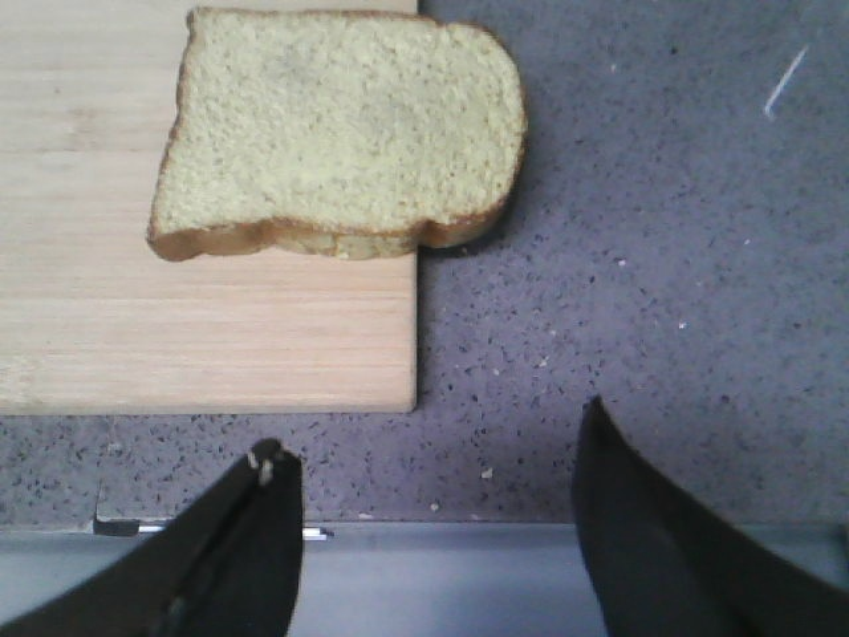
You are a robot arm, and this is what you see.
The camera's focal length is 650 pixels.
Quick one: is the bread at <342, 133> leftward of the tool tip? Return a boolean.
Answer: True
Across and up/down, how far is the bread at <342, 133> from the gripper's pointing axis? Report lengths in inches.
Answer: Left: 1.4 in; up: 1.7 in.
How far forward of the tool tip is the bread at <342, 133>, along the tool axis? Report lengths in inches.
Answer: 6.6 in.
